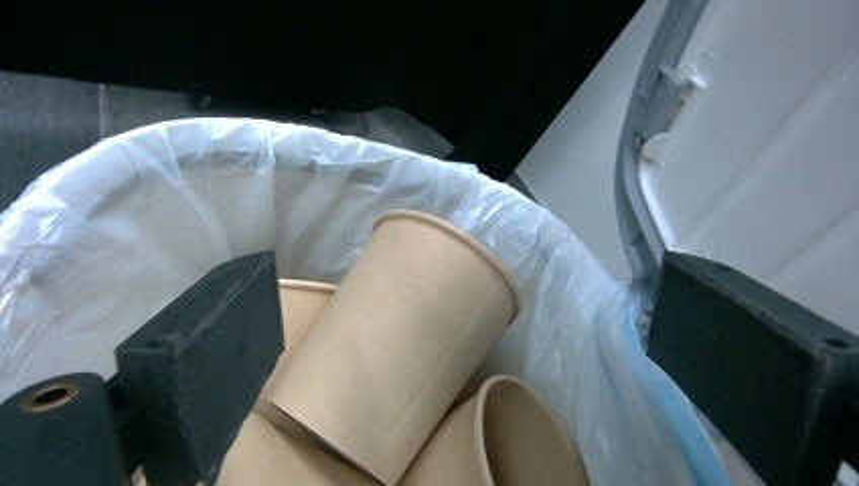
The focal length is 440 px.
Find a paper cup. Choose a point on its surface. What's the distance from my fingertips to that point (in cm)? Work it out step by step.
Where the fingertips would meet: at (463, 268), depth ≈ 11.2 cm
Paper cup: at (422, 308), depth ≈ 15.0 cm
Ahead = object depth − fingertip depth = 15.0 − 11.2 = 3.8 cm
Right of the fingertips ≈ -1.1 cm
Down from the fingertips ≈ 1.6 cm
Total distance = √(ahead² + right² + down²) = √(3.8² + (-1.1)² + 1.6²) = 4.3 cm
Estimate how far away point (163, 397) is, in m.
0.06
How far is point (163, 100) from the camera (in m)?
1.17
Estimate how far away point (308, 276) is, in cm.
22.1
